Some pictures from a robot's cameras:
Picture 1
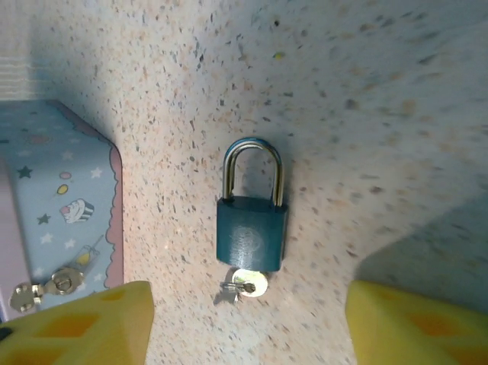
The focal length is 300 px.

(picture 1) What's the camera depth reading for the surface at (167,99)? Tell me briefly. Roughly 0.140 m.
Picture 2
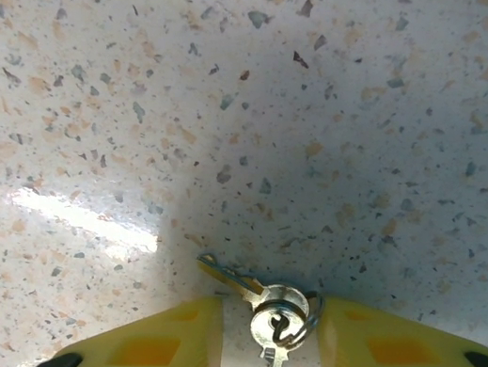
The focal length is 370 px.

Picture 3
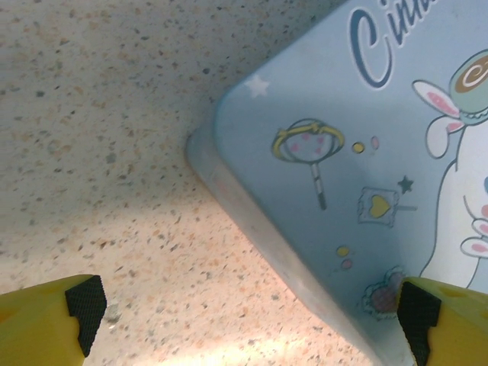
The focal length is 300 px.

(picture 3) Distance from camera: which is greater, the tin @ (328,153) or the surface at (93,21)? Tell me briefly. Farther: the surface at (93,21)
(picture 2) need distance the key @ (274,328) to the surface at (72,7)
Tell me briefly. Approximately 0.085 m.
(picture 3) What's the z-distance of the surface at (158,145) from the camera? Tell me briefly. The depth is 0.142 m.
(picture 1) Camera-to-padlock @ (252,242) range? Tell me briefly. Maybe 0.102 m.
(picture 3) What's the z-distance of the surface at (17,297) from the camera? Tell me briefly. It's about 0.074 m away.
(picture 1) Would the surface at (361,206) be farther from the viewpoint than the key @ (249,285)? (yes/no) no
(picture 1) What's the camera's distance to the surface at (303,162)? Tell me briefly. It's about 0.097 m away.
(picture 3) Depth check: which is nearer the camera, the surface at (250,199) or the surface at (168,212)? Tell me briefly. Looks like the surface at (250,199).
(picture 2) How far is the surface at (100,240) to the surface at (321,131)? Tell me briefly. Somewhere around 0.059 m.
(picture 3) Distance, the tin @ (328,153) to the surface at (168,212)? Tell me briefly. The distance is about 0.089 m.
